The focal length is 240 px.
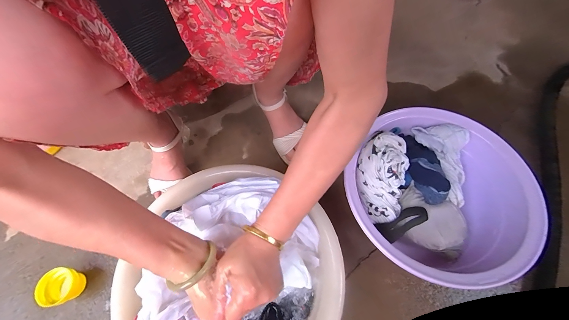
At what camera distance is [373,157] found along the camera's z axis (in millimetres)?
434

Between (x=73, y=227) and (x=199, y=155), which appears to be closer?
(x=73, y=227)

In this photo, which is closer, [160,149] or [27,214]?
[27,214]

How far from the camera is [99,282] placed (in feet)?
1.528

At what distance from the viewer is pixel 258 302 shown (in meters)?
0.265

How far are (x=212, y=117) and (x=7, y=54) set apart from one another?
1.574 ft

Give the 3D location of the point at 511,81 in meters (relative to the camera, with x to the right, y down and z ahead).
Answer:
(0.615, -0.214, 0.655)

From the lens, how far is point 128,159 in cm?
57.6

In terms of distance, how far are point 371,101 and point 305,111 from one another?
1.373 ft

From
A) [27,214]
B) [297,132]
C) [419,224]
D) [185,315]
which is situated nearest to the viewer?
[27,214]

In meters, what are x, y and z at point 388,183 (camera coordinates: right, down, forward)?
(0.189, 0.042, 0.438)

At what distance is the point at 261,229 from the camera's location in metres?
0.299

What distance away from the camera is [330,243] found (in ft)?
1.229

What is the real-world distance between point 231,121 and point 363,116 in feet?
1.378

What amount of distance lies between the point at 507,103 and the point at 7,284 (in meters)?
1.191

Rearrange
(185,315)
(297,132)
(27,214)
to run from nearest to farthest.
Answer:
(27,214), (185,315), (297,132)

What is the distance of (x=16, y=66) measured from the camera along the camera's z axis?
13.8 cm

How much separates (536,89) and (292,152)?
2.264 ft

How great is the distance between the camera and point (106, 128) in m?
0.261

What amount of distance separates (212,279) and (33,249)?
485 millimetres

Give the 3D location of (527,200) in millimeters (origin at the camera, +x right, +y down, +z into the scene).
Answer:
(402, 66, 398)

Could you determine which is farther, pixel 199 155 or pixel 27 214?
pixel 199 155

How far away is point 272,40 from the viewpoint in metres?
0.185
